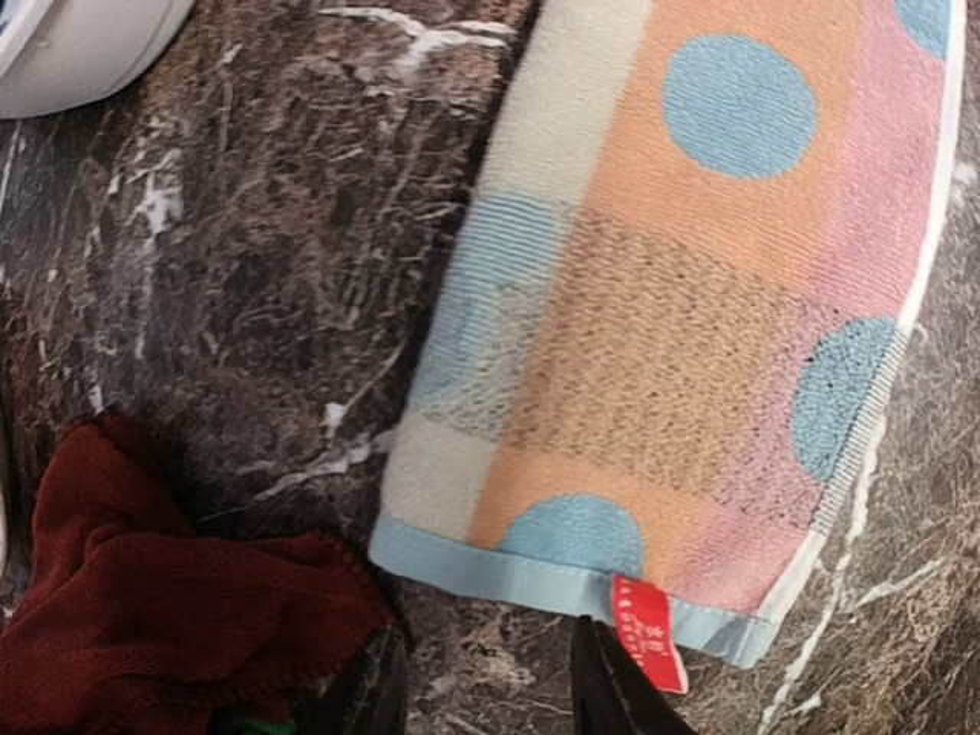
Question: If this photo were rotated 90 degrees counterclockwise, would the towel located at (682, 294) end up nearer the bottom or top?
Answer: Top

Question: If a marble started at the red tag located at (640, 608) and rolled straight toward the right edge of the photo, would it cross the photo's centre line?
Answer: No

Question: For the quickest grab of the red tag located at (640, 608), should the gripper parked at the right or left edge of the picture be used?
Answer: Right

